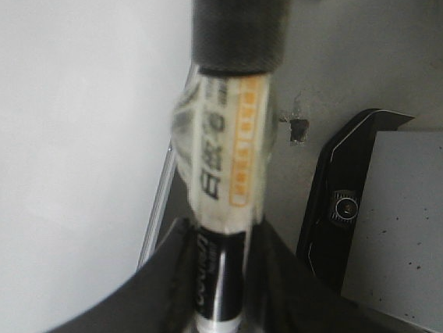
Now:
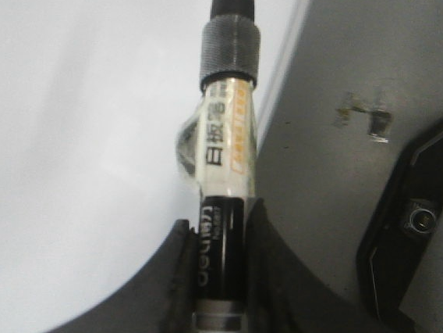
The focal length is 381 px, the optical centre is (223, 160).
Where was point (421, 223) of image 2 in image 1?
[346, 211]
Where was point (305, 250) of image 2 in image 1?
hidden
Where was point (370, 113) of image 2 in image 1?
[290, 122]
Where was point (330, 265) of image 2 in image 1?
hidden
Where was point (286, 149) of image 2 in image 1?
hidden
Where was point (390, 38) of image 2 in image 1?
[297, 53]
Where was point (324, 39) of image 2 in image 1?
hidden
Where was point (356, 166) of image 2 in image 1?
[284, 171]
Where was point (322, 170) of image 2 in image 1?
hidden
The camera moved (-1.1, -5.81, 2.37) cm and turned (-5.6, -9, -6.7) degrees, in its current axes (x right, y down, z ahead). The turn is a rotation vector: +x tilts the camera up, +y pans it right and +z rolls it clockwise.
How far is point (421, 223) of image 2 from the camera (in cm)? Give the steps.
Match in image 1: (346, 211)
Lens distortion: small
Corrected for the turn = (346, 211) rotated by (5.6, 9, 6.7) degrees = (409, 194)
Parallax in y = 194 - 223 = -29 px
Pixels from centre = 194 - 160 = 34 px
Depth = (focal length · move down - pixels from centre · move ahead) / parallax = (381 · (-5.81) - 34 · 2.37) / (-29) = (-2213.61 - 80.58) / (-29) = -2294.19 / (-29) = 79.1 cm
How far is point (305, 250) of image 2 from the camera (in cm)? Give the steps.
Match in image 1: hidden, so can't triangulate
Estimated depth ≈ 102.5 cm
